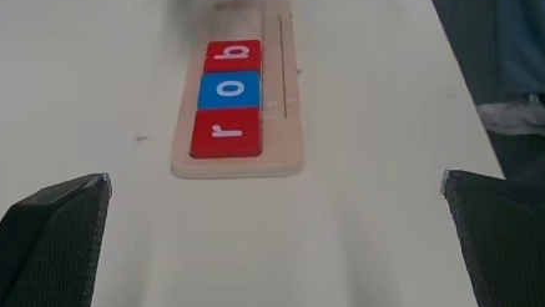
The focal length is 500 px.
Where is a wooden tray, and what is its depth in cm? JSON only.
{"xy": [263, 19], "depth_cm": 33.0}
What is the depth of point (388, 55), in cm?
29.1
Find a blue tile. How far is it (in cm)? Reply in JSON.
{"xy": [225, 90], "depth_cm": 26.1}
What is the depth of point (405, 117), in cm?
24.8
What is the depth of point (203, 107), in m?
0.252
